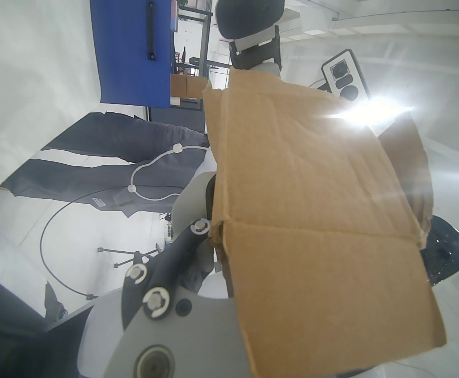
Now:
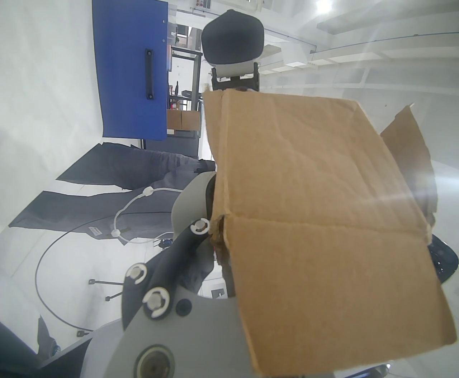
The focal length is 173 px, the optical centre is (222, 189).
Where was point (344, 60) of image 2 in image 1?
[368, 31]
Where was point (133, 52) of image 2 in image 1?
[133, 5]
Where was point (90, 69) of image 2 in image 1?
[85, 23]
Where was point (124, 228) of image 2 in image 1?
[127, 201]
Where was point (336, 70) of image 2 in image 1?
[359, 42]
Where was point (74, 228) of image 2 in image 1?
[77, 199]
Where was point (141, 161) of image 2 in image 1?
[144, 131]
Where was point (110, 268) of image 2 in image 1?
[118, 238]
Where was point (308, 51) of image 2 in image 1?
[330, 18]
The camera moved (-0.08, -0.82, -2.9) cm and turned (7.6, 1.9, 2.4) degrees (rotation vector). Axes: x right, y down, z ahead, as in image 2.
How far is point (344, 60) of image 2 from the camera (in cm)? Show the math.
Match in image 1: (368, 31)
Lens distortion: too large to triangulate
Depth by eye ≈ 535.1 cm
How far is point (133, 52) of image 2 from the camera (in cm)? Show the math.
Match in image 1: (133, 5)
Lens distortion: too large to triangulate
Depth by eye ≈ 47.5 cm
